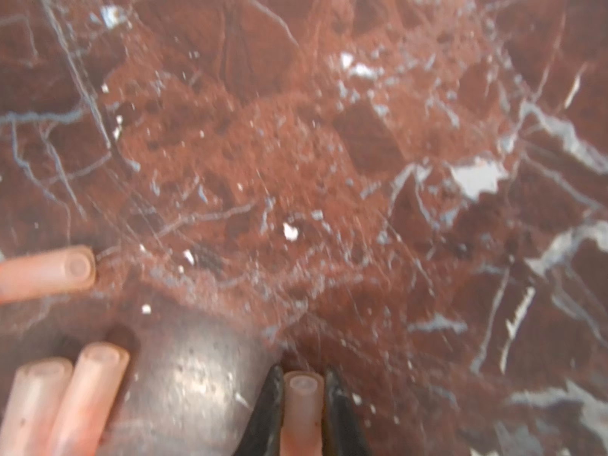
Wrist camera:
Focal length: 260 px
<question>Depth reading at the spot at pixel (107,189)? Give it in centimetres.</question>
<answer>Roughly 10.8 cm</answer>
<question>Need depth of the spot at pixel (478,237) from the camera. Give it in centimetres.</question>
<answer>Roughly 10.3 cm</answer>
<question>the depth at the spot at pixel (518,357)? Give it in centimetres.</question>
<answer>Roughly 9.8 cm</answer>
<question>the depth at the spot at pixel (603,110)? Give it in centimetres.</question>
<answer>Roughly 10.7 cm</answer>
